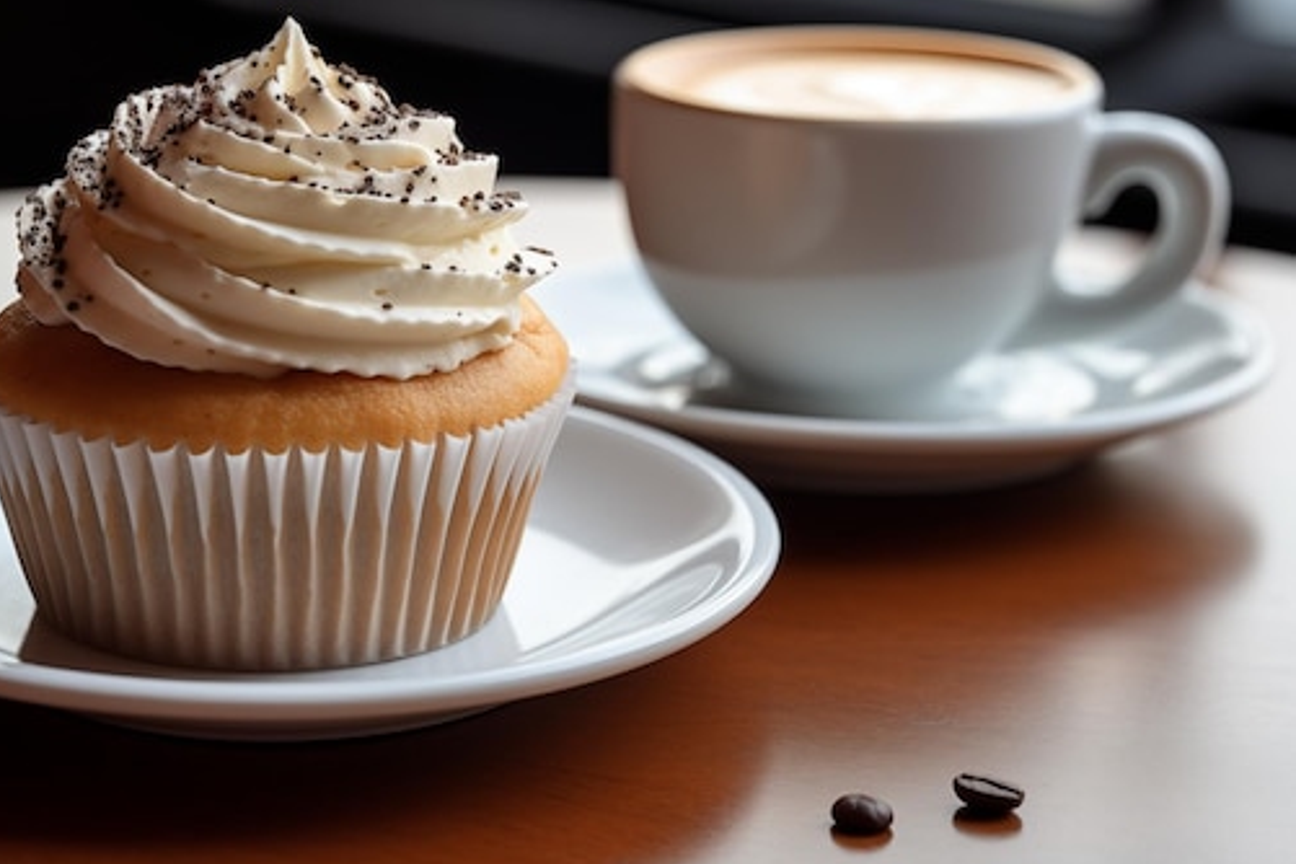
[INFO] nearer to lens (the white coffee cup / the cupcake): cupcake
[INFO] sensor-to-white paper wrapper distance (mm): 516
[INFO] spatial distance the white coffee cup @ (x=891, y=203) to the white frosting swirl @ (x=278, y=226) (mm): 135
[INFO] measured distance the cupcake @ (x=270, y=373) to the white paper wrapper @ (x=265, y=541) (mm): 23
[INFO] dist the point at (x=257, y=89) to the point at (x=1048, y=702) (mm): 139
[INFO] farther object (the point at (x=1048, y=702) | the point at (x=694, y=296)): point at (x=694, y=296)
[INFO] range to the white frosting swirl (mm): 523
